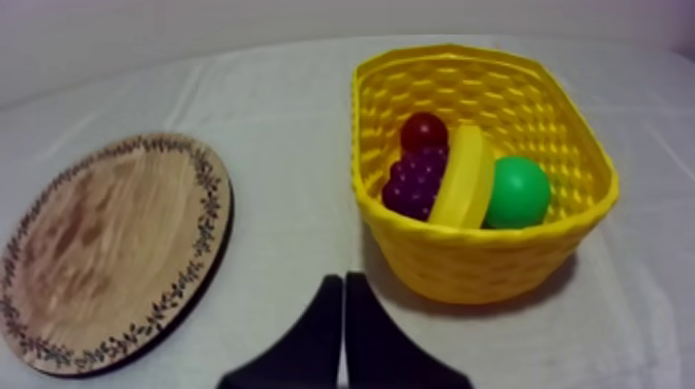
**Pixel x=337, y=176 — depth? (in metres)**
0.394

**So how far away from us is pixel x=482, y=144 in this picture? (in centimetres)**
29.6

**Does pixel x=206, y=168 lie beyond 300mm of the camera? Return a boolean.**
True

